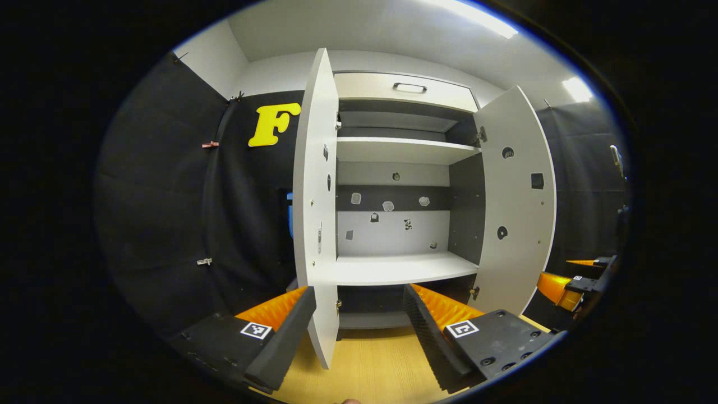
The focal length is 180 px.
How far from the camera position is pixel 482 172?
0.457 m

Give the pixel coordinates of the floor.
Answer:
[370,365]

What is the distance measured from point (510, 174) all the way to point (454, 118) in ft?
1.163

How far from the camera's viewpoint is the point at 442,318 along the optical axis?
2.97 inches

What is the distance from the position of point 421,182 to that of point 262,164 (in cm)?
70.1

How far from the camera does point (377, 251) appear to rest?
2.283 ft

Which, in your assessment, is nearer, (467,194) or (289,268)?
(467,194)

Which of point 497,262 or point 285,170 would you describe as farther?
point 285,170

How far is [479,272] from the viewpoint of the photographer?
1.432ft

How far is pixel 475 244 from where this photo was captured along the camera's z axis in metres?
0.494

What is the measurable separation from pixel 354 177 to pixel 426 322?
2.151ft

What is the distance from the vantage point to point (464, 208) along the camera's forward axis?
1.915 ft

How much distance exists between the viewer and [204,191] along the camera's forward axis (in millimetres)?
638

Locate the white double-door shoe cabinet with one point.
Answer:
(401,150)

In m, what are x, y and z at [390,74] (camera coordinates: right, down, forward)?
(0.110, -0.502, 0.450)

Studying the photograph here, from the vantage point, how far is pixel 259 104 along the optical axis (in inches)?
27.79

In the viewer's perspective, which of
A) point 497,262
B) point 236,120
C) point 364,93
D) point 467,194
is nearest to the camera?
point 497,262

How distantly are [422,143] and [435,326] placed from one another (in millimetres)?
513

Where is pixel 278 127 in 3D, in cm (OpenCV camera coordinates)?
(-37.8, -41.6, 71.8)
